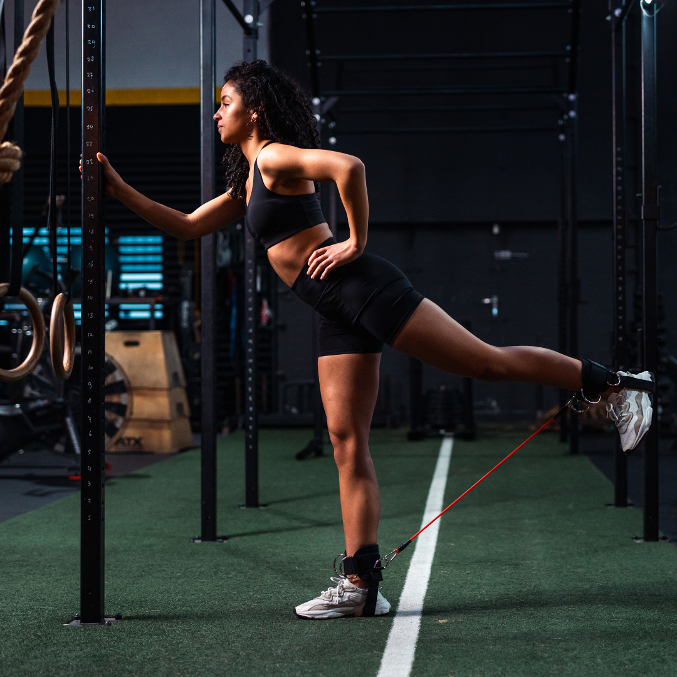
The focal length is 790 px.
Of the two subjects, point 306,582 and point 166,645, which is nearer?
point 166,645

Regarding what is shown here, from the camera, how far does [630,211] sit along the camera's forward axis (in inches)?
331

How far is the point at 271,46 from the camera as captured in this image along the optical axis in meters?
9.05

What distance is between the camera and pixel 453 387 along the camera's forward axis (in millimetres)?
8305

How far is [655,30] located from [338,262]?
2.02 meters

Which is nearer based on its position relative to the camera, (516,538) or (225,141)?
(225,141)

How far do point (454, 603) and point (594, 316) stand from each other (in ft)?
23.2

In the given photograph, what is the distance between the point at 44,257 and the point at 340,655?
527 centimetres

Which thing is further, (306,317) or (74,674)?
(306,317)

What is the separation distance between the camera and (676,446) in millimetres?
6336

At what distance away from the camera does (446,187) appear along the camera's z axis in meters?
9.05

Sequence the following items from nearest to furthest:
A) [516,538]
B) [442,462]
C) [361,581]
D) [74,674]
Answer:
[74,674], [361,581], [516,538], [442,462]

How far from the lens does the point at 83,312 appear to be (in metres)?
2.12

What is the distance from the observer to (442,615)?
2203mm

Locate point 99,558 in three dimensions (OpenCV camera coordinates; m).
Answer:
(-0.64, 0.59, 2.13)

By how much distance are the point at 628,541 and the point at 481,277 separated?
6.06m

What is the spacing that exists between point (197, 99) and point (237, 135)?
660 cm

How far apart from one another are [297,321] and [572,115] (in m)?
4.14

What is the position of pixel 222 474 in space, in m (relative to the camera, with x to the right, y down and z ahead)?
(-0.76, 0.89, 5.18)

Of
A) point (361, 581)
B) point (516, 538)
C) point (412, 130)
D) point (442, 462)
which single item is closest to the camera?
point (361, 581)

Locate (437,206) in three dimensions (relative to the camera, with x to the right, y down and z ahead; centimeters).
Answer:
(114, -151, 904)

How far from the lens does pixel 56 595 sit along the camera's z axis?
242 centimetres

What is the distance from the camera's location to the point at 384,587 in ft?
8.30
